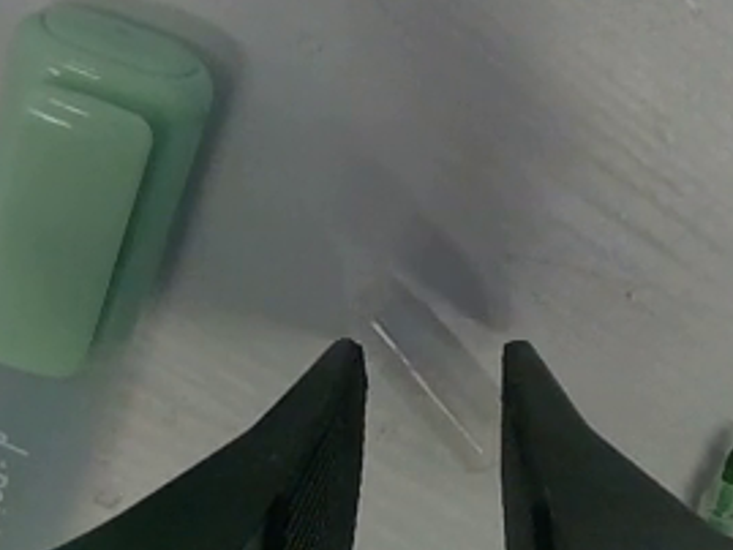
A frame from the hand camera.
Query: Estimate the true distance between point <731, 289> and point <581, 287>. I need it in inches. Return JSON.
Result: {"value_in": 0.9}
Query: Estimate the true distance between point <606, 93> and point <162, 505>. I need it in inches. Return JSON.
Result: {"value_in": 3.0}
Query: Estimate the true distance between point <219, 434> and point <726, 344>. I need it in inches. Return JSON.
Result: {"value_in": 3.1}
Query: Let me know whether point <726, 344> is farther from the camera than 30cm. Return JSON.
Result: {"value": false}
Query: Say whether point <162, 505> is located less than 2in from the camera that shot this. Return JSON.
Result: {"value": false}
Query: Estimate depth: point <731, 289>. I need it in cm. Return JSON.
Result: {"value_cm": 15.1}
